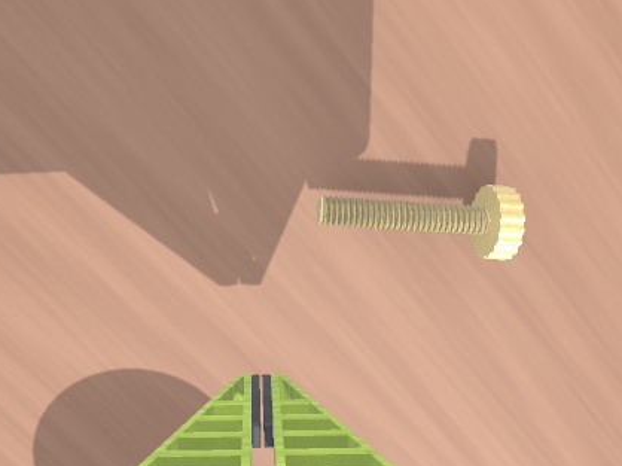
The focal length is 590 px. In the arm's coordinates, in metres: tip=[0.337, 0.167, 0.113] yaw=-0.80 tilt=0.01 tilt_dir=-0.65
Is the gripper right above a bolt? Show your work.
Bolt: pixel (482, 219)
Going straight down, the gripper lands at: (258, 334)
Offset right in the picture ≈ 0.058 m
Offset up in the picture ≈ 0.038 m
Picture right, in the arm's axes = (cos(yaw), sin(yaw)) = (cos(-0.80), sin(-0.80)) = (0.697, -0.717)
Picture up, in the arm's axes = (-sin(yaw), cos(yaw)) = (0.717, 0.697)
Move = offset right × picture right + offset up × picture up = 0.058 × (0.697, -0.717) + 0.038 × (0.717, 0.697) = (0.068, -0.015) m
Target = tip + move = (0.337, 0.167) + (0.068, -0.015) = (0.405, 0.152) m
Length of the move = √(0.068² + (-0.015)²) = 0.070 m
Lined up (within 0.02 m)? 0.070 ≥ 0.02, so no
